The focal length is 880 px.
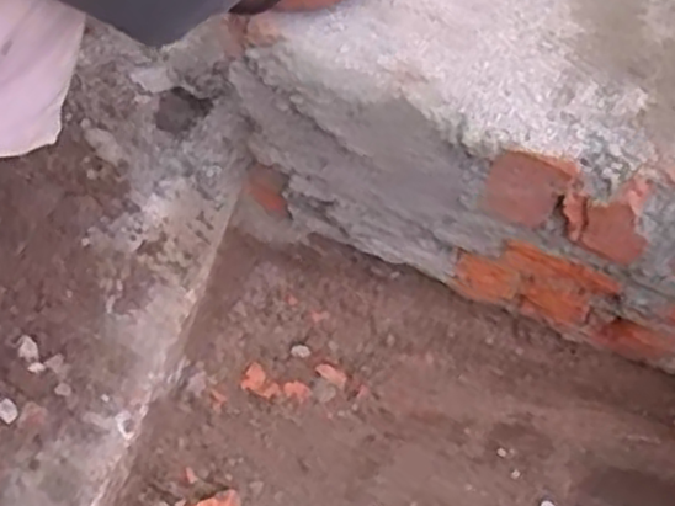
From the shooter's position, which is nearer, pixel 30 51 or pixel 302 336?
pixel 30 51

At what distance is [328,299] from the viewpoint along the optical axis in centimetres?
73.1

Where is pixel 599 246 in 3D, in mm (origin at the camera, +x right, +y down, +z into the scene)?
(147, -4, 500)

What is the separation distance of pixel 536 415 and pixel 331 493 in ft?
0.548

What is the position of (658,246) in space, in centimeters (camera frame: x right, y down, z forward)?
(17.0, -0.3, 47.3)

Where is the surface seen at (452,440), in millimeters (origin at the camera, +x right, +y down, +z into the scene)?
(89, 144, 691)

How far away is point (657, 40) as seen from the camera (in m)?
0.475

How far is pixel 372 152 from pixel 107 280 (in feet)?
0.770

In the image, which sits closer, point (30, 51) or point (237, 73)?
point (30, 51)

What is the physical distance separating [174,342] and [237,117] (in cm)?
17.0

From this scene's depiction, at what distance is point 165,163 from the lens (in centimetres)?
65.7

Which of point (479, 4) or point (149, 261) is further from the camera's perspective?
point (149, 261)

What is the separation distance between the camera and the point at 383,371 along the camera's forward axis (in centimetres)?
70.8

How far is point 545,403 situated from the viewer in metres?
0.688

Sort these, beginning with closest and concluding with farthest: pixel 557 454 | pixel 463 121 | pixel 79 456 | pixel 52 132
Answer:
pixel 463 121
pixel 52 132
pixel 79 456
pixel 557 454

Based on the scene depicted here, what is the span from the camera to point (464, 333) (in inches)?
27.98

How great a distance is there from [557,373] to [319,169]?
27.0 centimetres

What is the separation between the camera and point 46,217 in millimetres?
619

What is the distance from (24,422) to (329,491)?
0.231 m

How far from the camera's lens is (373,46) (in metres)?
0.478

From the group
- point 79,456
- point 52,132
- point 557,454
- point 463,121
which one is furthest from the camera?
point 557,454

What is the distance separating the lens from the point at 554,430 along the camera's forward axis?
0.683 metres
